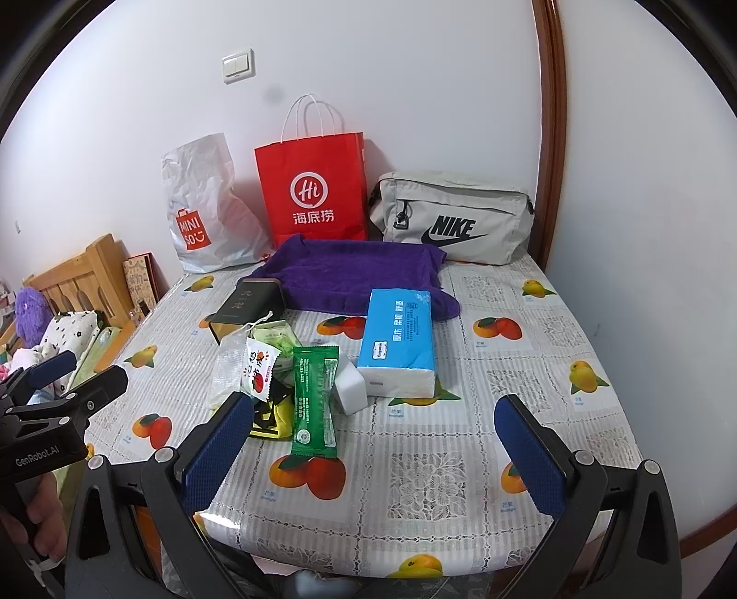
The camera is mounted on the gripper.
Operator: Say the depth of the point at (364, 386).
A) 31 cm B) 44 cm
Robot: A
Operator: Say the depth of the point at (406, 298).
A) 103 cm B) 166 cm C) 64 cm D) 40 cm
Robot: D
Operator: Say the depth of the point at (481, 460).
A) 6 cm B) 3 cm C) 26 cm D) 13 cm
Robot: C
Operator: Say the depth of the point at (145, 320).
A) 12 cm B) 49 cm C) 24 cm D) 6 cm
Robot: B
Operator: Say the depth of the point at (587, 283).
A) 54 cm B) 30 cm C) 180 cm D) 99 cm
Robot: A
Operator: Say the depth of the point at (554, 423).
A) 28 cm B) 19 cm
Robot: A
